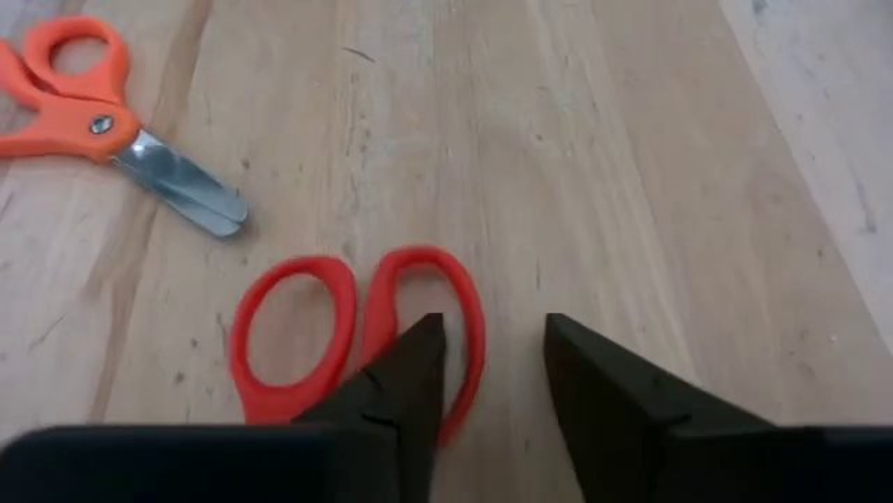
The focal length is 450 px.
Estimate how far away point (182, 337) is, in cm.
10.4
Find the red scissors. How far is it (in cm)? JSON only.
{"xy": [274, 404], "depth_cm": 8.9}
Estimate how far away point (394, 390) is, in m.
0.067
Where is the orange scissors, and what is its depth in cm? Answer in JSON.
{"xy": [85, 125], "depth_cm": 11.9}
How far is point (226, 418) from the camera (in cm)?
9.6
